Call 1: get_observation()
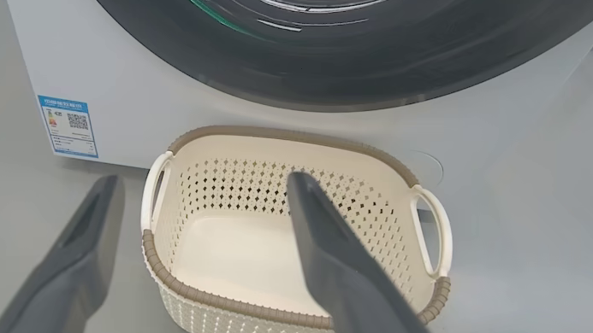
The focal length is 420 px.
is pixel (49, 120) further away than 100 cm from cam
No
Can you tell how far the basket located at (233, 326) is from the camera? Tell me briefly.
Looks like 38.4 cm.
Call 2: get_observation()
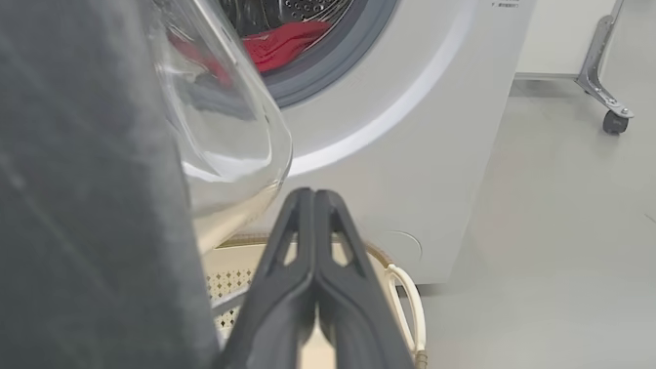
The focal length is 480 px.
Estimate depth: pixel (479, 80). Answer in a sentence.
It's about 46.3 cm away.
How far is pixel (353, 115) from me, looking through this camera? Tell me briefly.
Looks like 48.5 cm.
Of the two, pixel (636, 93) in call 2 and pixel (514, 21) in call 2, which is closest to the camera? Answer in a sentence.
Pixel (514, 21) in call 2 is in front.
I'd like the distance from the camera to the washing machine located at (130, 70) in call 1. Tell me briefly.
Depth: 44.1 cm.
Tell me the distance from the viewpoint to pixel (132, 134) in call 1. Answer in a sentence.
The camera is 51.0 cm from pixel (132, 134) in call 1.
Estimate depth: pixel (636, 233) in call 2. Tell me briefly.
79.9 cm or so.
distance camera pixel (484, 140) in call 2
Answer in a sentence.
That's 51.1 cm.
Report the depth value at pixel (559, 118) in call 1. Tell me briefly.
85.2 cm from the camera.
